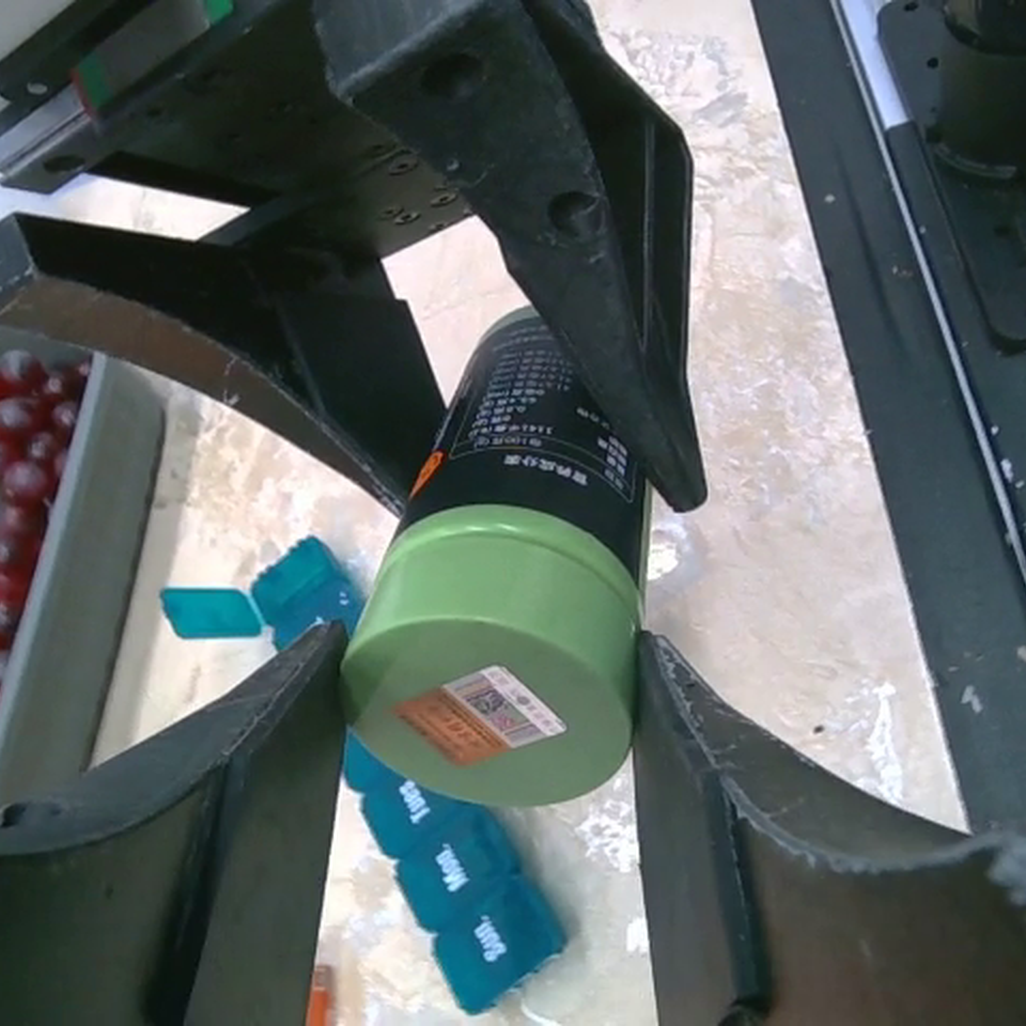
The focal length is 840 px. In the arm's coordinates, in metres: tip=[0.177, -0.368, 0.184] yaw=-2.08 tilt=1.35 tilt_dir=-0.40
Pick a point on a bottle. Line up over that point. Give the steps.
Bottle: pixel (499, 642)
Spot straight below the gripper: (491, 657)
Offset right in the picture: about 0.012 m
Offset up in the picture: about -0.006 m
Picture right, in the arm's axes = (cos(yaw), sin(yaw)) = (cos(-2.08), sin(-2.08)) = (-0.487, -0.873)
Picture up, in the arm's axes = (-sin(yaw), cos(yaw)) = (0.873, -0.487)
Move = offset right * picture right + offset up * picture up = 0.012 * (-0.487, -0.873) + (-0.006) * (0.873, -0.487) = (-0.011, -0.008) m
Goal = tip + move = (0.177, -0.368) + (-0.011, -0.008) = (0.166, -0.376) m
Distance to move = sqrt((-0.011)^2 + (-0.008)^2) = 0.014 m
Lined up already (within 0.02 m)? 0.014 < 0.02, so yes
